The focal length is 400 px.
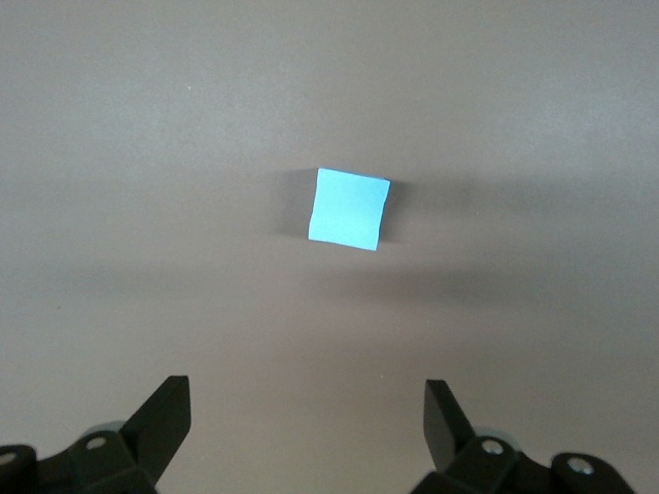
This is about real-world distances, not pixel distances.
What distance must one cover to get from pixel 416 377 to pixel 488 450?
0.343 metres

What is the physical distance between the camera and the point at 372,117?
0.372 m

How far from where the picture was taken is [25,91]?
1.224ft

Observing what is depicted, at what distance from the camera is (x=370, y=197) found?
0.332 metres

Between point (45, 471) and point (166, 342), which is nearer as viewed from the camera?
point (45, 471)

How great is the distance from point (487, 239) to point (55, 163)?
17.05 inches

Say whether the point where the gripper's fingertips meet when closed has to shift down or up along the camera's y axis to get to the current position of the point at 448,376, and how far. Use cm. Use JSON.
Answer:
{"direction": "down", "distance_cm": 7.3}

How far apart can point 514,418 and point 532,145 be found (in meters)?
0.294

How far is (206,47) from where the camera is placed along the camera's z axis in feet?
1.184

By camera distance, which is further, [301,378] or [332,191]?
[301,378]

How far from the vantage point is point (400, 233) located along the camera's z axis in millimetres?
397

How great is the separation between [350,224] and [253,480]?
1.114 ft

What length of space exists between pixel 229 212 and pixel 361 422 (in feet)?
0.895

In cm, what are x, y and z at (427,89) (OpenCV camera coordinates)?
(8.7, -14.9, 36.5)

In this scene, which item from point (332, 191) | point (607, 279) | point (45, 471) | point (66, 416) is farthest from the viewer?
point (66, 416)

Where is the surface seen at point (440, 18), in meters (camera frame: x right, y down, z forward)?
(0.095, -0.207, 0.351)

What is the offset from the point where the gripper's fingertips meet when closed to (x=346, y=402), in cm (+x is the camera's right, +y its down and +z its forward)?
(2.6, 10.6, 27.7)

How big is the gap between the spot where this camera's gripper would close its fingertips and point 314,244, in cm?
24.7

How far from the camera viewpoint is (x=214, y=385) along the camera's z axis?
44.1 cm

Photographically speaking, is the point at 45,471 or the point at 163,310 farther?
the point at 163,310

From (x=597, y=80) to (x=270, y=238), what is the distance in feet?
1.108

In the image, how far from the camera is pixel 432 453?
139mm

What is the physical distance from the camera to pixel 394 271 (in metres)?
0.406

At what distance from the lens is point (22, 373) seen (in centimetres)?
44.3

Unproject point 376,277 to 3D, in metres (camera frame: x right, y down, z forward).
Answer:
(0.044, 0.026, 0.408)

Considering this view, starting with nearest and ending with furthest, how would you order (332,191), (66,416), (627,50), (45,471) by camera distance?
(45,471), (332,191), (627,50), (66,416)

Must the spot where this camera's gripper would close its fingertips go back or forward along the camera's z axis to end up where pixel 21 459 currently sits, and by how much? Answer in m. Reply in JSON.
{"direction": "back", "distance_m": 0.069}
